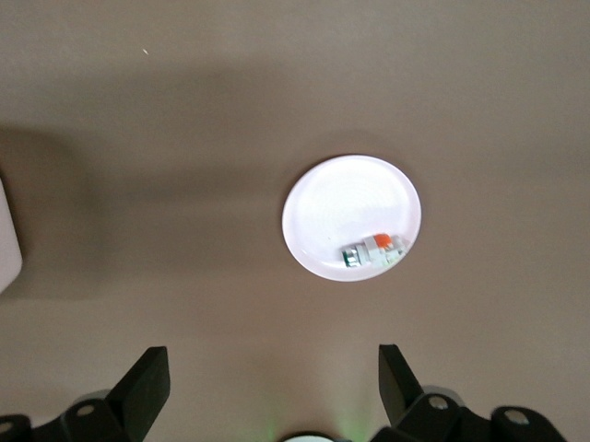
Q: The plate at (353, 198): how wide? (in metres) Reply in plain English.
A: Around 0.188 m across.
